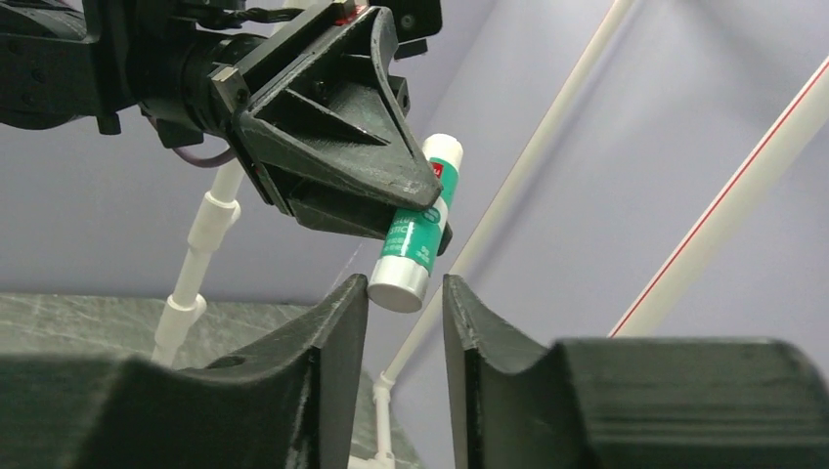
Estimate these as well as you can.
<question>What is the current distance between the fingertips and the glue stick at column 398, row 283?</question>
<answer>0.5 inches</answer>
